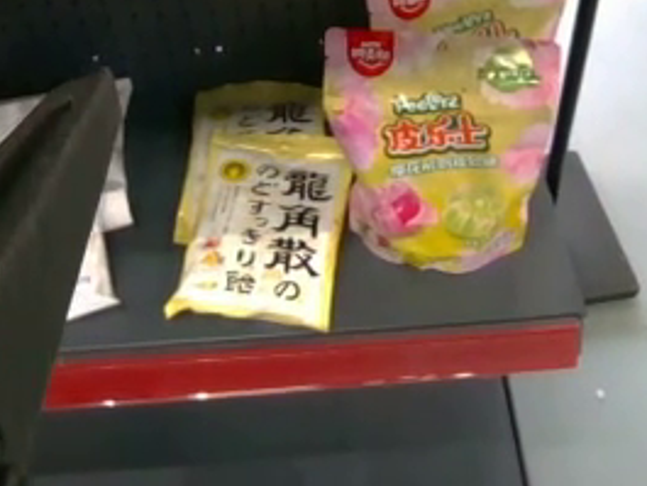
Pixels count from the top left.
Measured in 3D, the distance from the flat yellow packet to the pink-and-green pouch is 0.186 m.
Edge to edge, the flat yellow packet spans 0.117 m.
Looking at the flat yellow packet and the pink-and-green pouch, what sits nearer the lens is the pink-and-green pouch.
